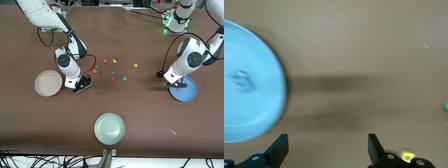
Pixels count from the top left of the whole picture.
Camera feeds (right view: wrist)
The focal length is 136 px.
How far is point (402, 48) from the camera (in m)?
0.238
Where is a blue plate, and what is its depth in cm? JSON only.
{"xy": [248, 94], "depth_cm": 23.3}
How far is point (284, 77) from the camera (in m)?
0.236
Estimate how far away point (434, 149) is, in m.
0.290
